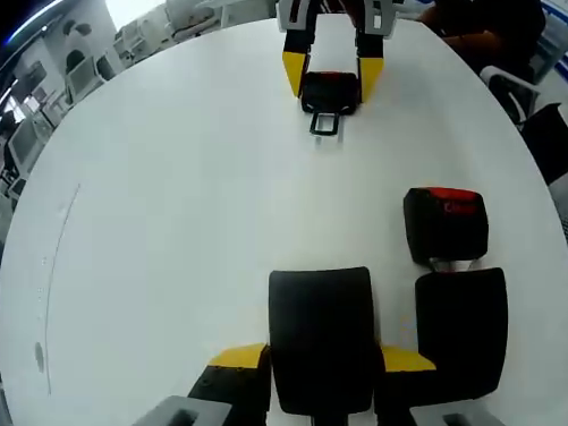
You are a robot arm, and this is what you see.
Distance from camera to the point at x=421, y=83 minus distance to the point at x=356, y=235: what is it?
a: 6 in b: 1 in c: 3 in
c
At what distance from the camera does the point at x=274, y=68 appear?
a: 20 in b: 40 in c: 5 in d: 10 in
d
How far does the point at x=153, y=153 lie from the point of view of this shot?
a: 4 in b: 9 in
b
Quick one: depth of the point at x=282, y=304?
a: 1 in b: 4 in c: 2 in d: 7 in
b
How far off is the point at x=277, y=82 from whoever took this picture?
a: 5 in b: 9 in
b
What's the camera depth reading for the point at x=500, y=243?
a: 2 in b: 5 in c: 3 in d: 1 in
b
distance from the point at x=277, y=82 to the point at x=282, y=304?
a: 17 in b: 9 in
b
